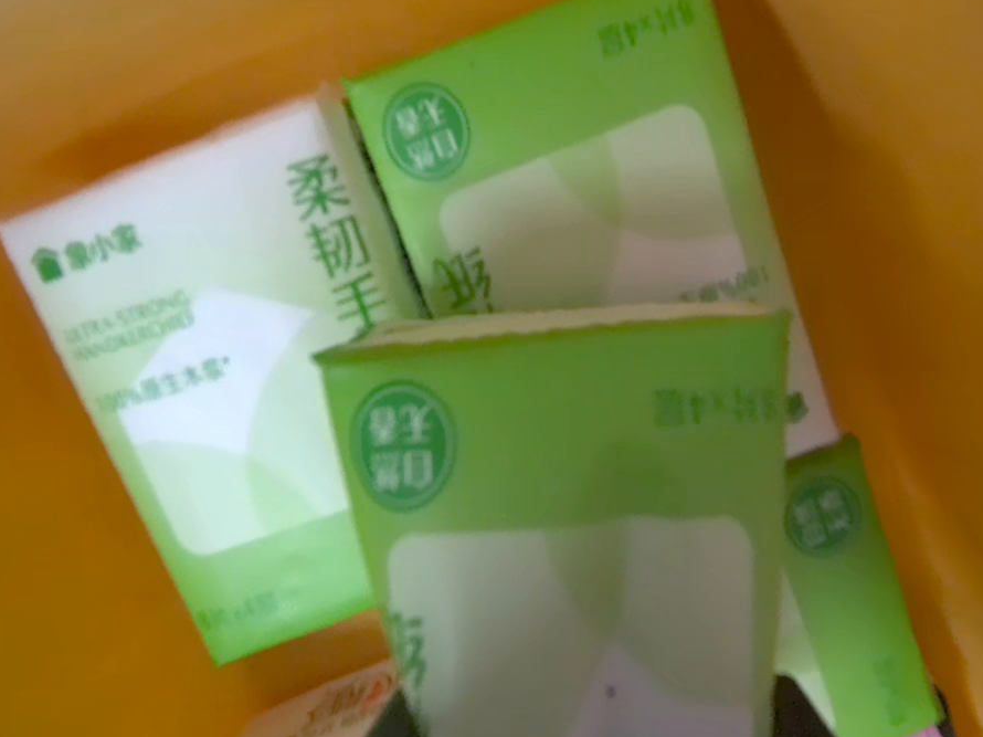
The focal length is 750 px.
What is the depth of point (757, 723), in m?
0.077
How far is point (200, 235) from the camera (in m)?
0.103
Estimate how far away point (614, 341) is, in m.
0.074
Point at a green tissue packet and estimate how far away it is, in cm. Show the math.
Position in the image: (223, 260)
Edge pixels: (163, 153), (355, 611)
Size in pixels = sqrt((355 - 163)^2 + (611 - 153)^2) = 497 px
Physical size: about 6.9 cm
Depth = focal length * physical size / size in pixels = 750 * 6.9 / 497 = 10.4 cm
